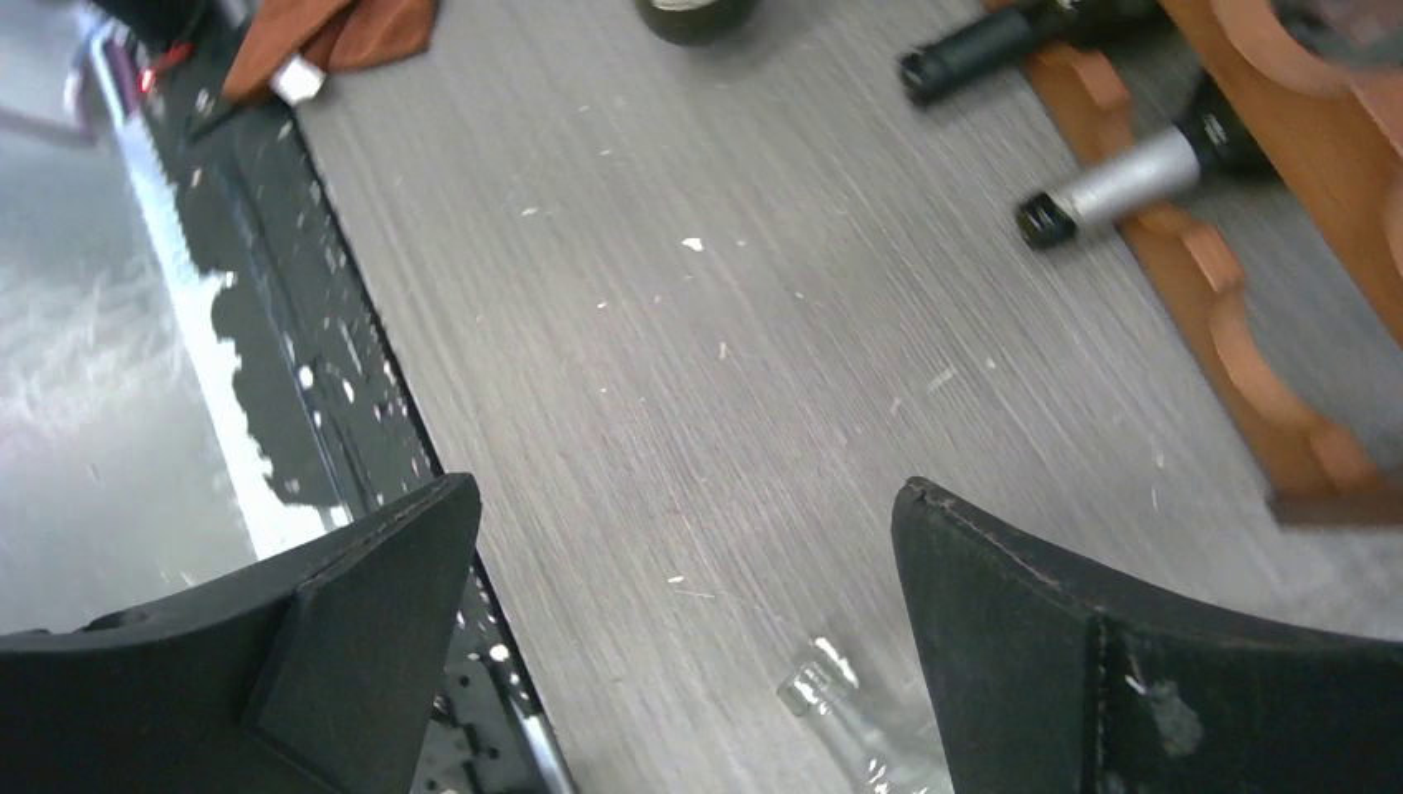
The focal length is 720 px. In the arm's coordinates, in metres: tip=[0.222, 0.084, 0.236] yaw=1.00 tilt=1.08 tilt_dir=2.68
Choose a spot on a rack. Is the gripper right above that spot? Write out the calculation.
Rack: at (1317, 108)
Where the gripper would land: (772, 525)
Offset right in the image: about 0.180 m
Offset up in the image: about 0.117 m
Image right, in the arm's axes = (cos(yaw), sin(yaw)) = (cos(1.00), sin(1.00)) = (0.540, 0.841)
Image up, in the arm's axes = (-sin(yaw), cos(yaw)) = (-0.841, 0.540)
Move = offset right * image right + offset up * image up = 0.180 * (0.540, 0.841) + 0.117 * (-0.841, 0.540) = (-0.001, 0.215) m
New position = tip + move = (0.222, 0.084) + (-0.001, 0.215) = (0.221, 0.299) m
Distance to move = sqrt((-0.001)^2 + 0.215^2) = 0.215 m
Lined up (within 0.02 m)? 0.215 >= 0.02, so no
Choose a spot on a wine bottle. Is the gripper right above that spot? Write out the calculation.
Wine bottle: at (957, 58)
Where the gripper would land: (772, 525)
Offset right in the image: about 0.100 m
Offset up in the image: about 0.221 m
Image right, in the arm's axes = (cos(yaw), sin(yaw)) = (cos(1.00), sin(1.00)) = (0.540, 0.841)
Image up, in the arm's axes = (-sin(yaw), cos(yaw)) = (-0.841, 0.540)
Move = offset right * image right + offset up * image up = 0.100 * (0.540, 0.841) + 0.221 * (-0.841, 0.540) = (-0.132, 0.203) m
New position = tip + move = (0.222, 0.084) + (-0.132, 0.203) = (0.090, 0.287) m
Distance to move = sqrt((-0.132)^2 + 0.203^2) = 0.242 m
Lined up (within 0.02 m)? 0.242 >= 0.02, so no
